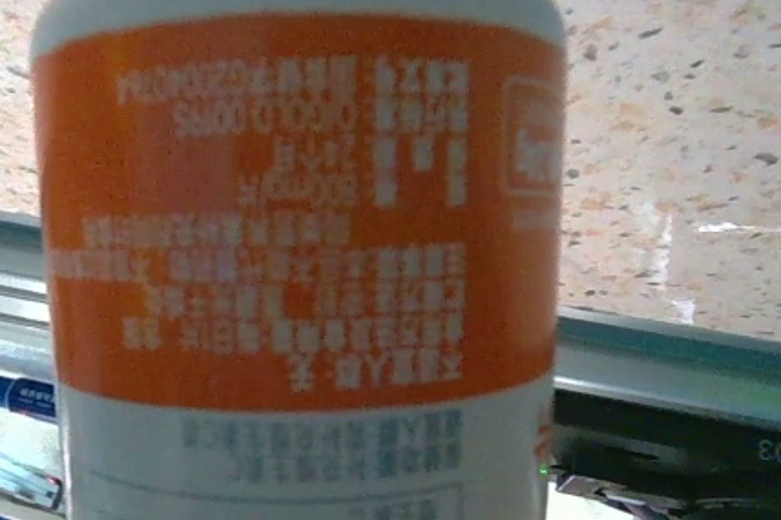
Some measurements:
<question>I'm wondering whether the orange label seen at (300, 367) is less wide than 0.04 m. (Y/N)</question>
<answer>Y.</answer>
<question>What size is the orange label seen at (300, 367) along its longest edge (metres)?</question>
<answer>0.042 m.</answer>
<question>What's the depth to the orange label seen at (300, 367) (metres)?</question>
<answer>0.050 m.</answer>
